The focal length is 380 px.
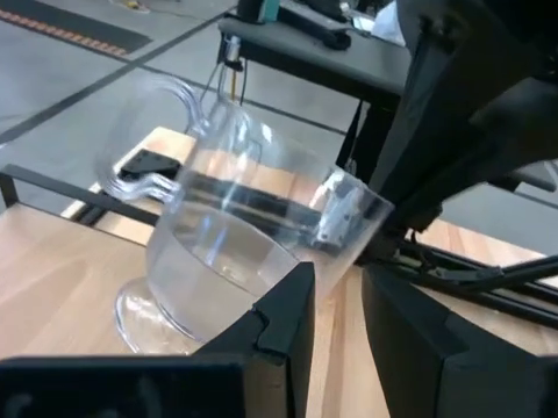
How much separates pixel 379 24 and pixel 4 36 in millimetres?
2469

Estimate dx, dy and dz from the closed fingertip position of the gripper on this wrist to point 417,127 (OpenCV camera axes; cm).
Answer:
(2.8, -4.7, 1.2)

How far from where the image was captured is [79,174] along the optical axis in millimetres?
1679

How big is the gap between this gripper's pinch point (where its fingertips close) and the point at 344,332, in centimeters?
36.5

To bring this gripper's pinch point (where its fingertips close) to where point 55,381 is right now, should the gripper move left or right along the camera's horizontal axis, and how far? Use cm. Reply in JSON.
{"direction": "left", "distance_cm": 3.9}

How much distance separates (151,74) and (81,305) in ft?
8.242

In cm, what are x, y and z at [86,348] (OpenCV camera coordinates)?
(-10.9, 8.0, 22.1)

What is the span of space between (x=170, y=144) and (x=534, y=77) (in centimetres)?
57.2

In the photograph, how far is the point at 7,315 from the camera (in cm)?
22.5

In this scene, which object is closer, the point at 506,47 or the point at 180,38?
the point at 506,47

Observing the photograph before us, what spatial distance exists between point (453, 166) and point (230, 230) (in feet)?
0.258

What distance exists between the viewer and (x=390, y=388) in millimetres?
79

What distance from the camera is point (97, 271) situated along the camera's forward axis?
26.2 cm

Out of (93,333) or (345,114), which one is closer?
(93,333)

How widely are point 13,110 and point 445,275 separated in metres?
2.131

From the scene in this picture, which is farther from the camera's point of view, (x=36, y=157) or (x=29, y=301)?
(x=36, y=157)

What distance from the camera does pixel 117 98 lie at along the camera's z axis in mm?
2209

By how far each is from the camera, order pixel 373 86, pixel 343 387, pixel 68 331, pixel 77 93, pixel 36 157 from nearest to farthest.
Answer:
pixel 68 331, pixel 343 387, pixel 373 86, pixel 36 157, pixel 77 93

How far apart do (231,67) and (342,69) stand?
258mm

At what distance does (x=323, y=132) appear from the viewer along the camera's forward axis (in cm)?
253.5

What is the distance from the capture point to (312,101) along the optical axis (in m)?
2.860

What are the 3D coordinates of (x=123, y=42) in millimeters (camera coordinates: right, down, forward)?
(-1096, -1185, 2751)

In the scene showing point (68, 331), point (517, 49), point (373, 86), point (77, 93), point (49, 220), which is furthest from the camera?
point (77, 93)

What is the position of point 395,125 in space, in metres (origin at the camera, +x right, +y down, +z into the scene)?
(0.043, -0.031, 0.137)

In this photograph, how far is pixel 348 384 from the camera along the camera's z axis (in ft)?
1.291

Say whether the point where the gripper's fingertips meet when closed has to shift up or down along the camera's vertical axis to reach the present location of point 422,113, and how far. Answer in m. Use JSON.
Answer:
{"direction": "up", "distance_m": 0.051}

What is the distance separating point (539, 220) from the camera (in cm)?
238.6
